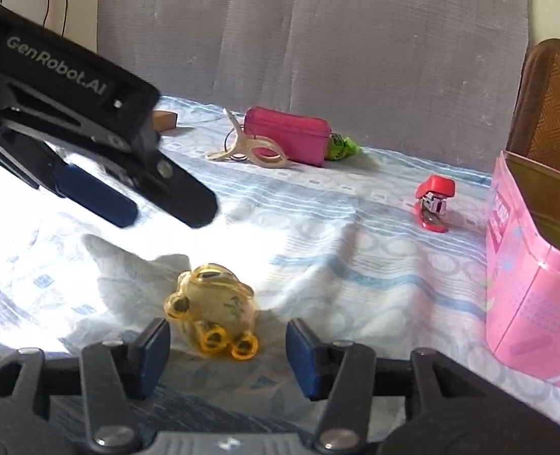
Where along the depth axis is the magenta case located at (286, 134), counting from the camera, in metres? Roughly 0.418 metres.
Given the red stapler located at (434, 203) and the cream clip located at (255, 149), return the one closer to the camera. The red stapler.
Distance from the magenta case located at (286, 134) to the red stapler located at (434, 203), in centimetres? Roughly 18.3 centimetres.
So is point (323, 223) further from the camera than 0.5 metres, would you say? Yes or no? No.
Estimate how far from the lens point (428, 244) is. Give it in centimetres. Roughly 29.0 centimetres.
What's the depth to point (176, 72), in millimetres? Roughly 627 millimetres.
